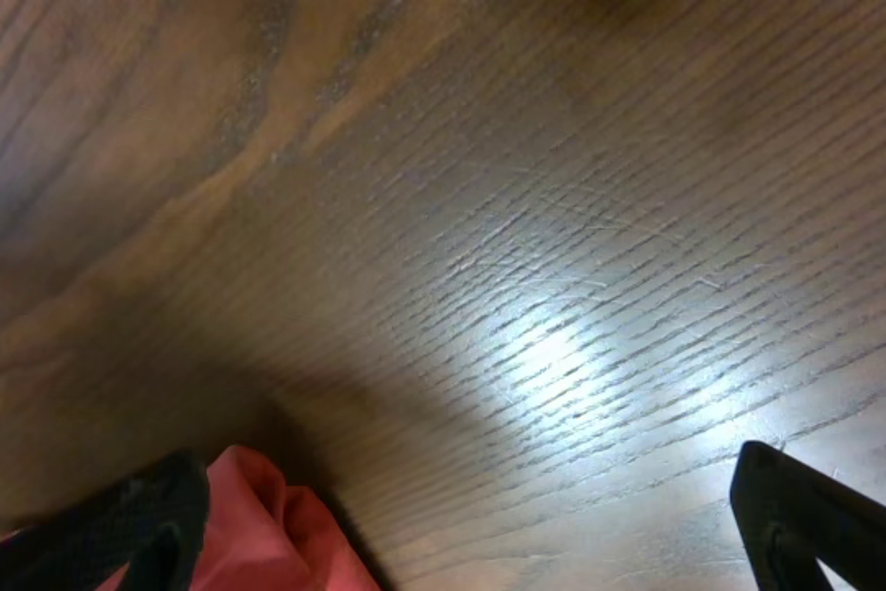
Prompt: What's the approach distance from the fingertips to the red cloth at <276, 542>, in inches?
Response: 2.3

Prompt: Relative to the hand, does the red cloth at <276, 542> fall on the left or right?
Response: left

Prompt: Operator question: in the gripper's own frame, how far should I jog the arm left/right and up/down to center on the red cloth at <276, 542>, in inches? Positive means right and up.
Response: [-2.6, -3.3]

